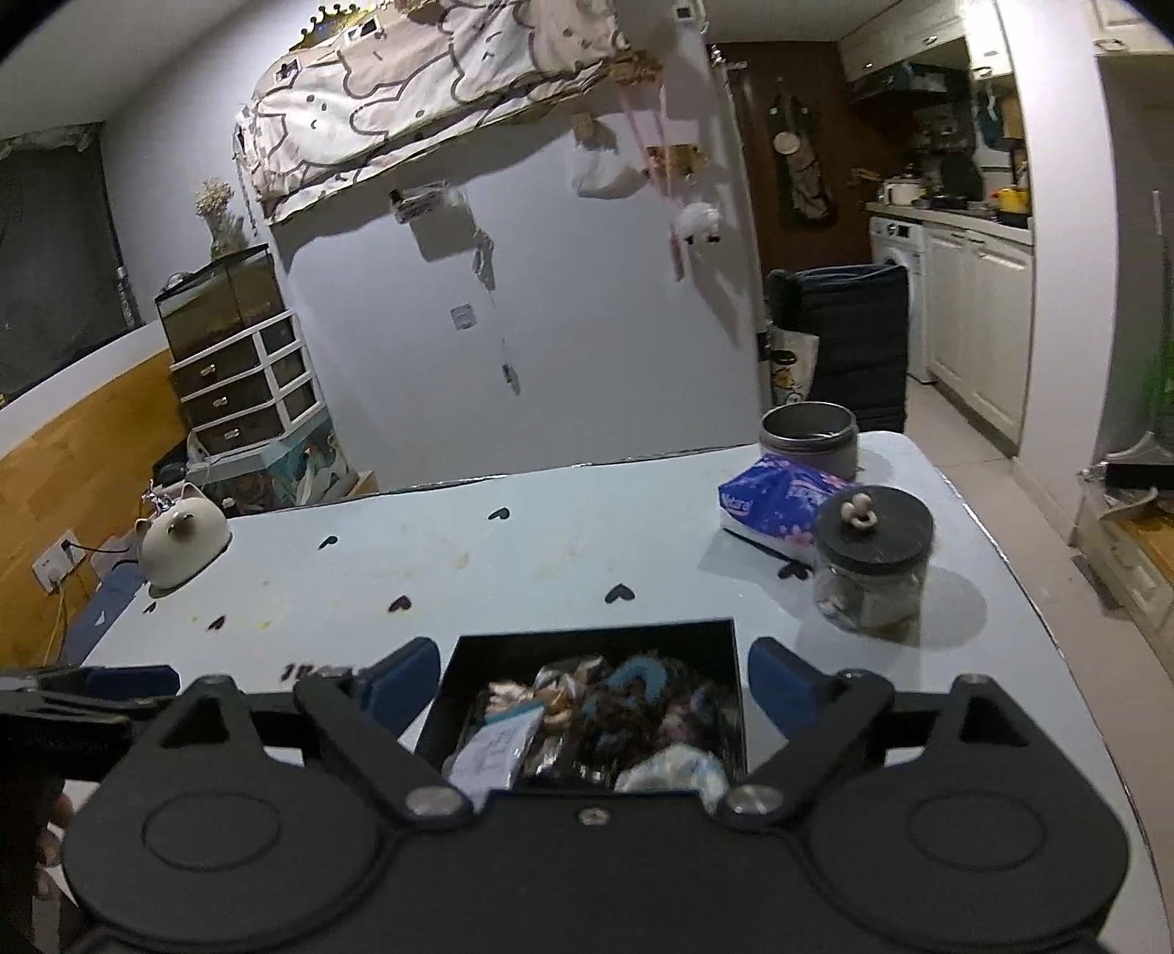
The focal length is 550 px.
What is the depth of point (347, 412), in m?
1.39
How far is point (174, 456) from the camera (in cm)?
128.0
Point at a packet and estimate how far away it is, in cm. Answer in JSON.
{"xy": [492, 756], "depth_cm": 31.0}
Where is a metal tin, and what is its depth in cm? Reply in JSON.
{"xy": [808, 434], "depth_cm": 57.7}
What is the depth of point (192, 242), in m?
1.10
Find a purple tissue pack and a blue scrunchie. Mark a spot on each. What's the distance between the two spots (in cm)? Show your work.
Purple tissue pack: pixel (778, 500), depth: about 47.8 cm
Blue scrunchie: pixel (646, 676), depth: about 33.2 cm
Offset across the image: about 17.5 cm
Depth offset = 47.8 - 33.2 = 14.6 cm
Straight-line distance = sqrt(offset across the image^2 + depth offset^2) = sqrt(17.5^2 + 14.6^2) = 22.8 cm
